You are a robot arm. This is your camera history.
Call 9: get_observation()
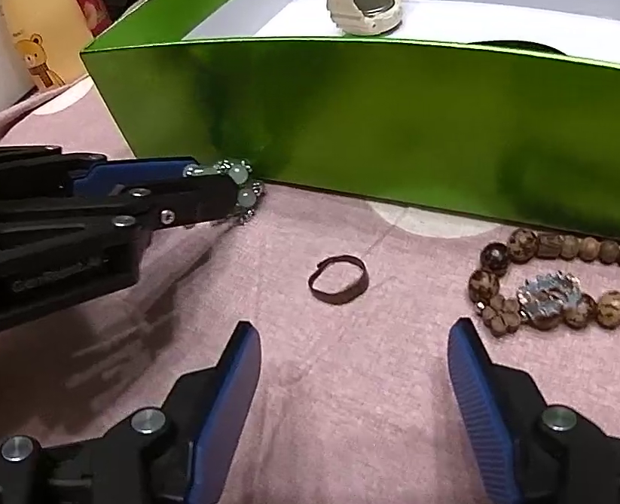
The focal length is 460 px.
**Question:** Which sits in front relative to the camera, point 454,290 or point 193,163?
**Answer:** Point 454,290.

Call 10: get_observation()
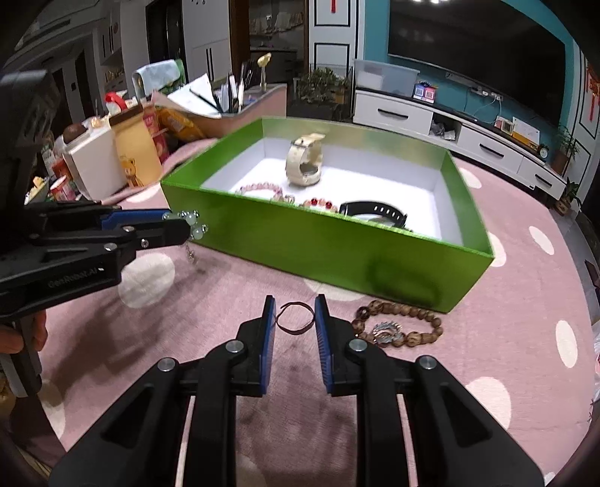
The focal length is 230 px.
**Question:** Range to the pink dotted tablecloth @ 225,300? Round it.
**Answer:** 18 centimetres.

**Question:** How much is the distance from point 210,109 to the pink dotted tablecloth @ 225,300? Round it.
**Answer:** 36 centimetres.

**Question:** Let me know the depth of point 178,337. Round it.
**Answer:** 15 centimetres.

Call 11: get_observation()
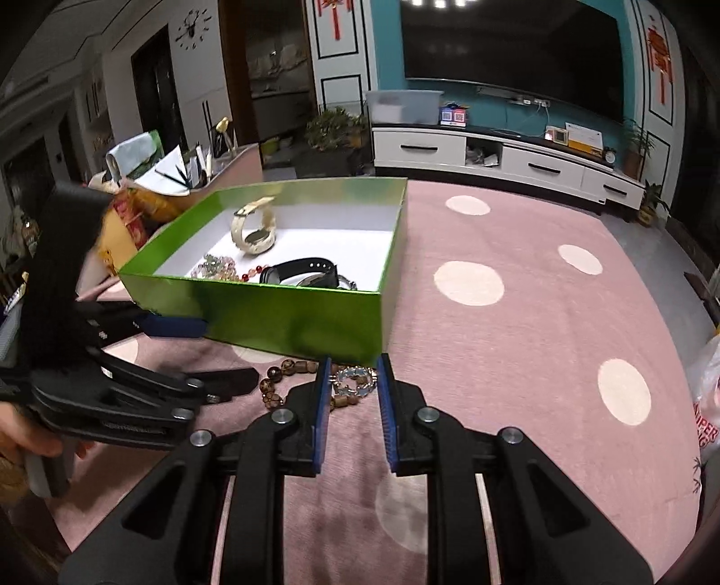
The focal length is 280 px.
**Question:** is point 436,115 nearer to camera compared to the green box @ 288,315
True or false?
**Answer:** False.

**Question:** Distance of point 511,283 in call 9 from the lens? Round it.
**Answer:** 15 centimetres.

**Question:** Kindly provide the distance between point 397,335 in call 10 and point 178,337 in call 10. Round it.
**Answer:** 17 centimetres.

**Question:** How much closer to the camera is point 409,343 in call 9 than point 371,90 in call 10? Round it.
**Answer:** 122 centimetres.

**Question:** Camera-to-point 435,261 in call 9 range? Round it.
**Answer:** 16 centimetres.

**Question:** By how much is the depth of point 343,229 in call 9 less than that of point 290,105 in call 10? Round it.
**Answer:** 139 centimetres.

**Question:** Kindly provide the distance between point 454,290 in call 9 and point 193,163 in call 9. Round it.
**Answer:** 12 centimetres.

